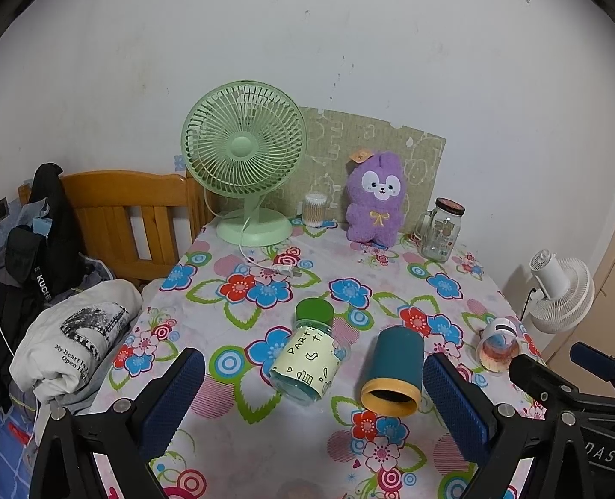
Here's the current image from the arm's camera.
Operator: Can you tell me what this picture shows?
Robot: A table with a flowery cloth holds two fans, a purple plush toy, a glass jar and a few containers, with a wooden chair or bench to the left and gripper fingers in the foreground.
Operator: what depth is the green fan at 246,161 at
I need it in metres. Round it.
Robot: around 0.41 m
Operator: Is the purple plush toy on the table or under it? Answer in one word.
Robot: On
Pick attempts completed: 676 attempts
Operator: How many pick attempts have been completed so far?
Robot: 676 pick attempts have been completed.
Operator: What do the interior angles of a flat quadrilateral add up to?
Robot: 360 degrees
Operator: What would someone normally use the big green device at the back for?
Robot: Blowing air to cool people
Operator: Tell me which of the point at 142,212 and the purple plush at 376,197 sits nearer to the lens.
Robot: the purple plush at 376,197
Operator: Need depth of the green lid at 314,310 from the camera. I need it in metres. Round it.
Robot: around 0.33 m
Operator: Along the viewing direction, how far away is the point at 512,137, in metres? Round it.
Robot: around 0.53 m
